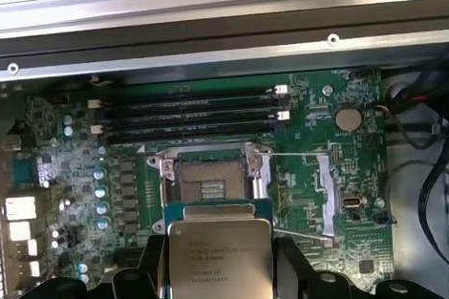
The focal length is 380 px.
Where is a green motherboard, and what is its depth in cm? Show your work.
Location: (314, 122)
Edge pixels: (49, 194), (385, 178)
Size in pixels = sqrt((385 - 49)^2 + (194 - 178)^2) = 336 px
Actual size ≈ 28.0 cm
Depth = focal length * actual size / size in pixels = 380 * 28.0 / 336 = 31.7 cm
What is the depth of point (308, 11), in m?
0.155
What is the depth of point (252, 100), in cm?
30.4
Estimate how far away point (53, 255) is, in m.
0.317
